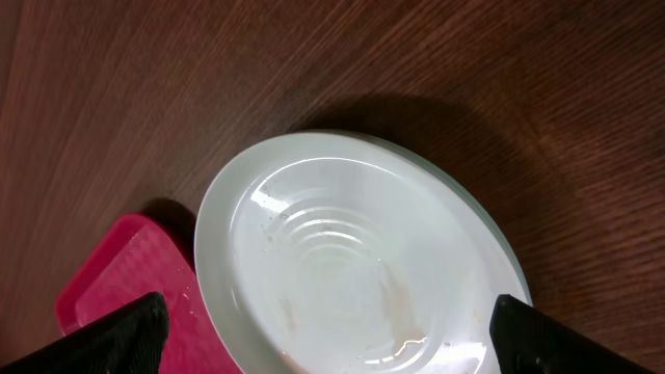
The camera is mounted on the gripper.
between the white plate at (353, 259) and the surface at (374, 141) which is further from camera The white plate at (353, 259).
